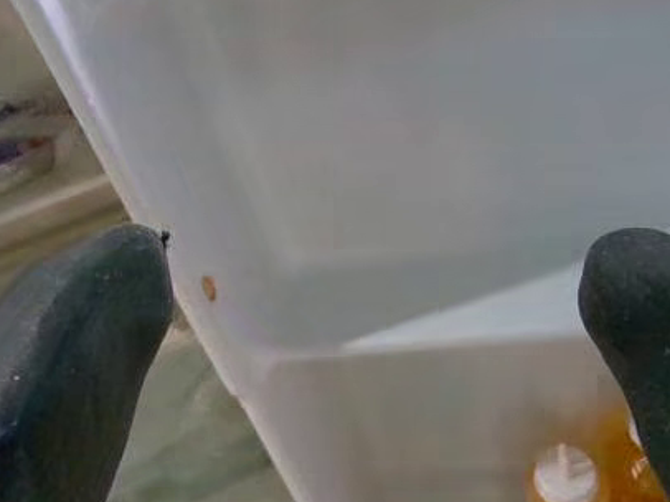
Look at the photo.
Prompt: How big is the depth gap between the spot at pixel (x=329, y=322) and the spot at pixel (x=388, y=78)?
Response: 52mm

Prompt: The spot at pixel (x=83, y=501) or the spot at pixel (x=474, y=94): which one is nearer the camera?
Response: the spot at pixel (x=83, y=501)

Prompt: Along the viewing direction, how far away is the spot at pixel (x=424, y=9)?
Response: 299mm

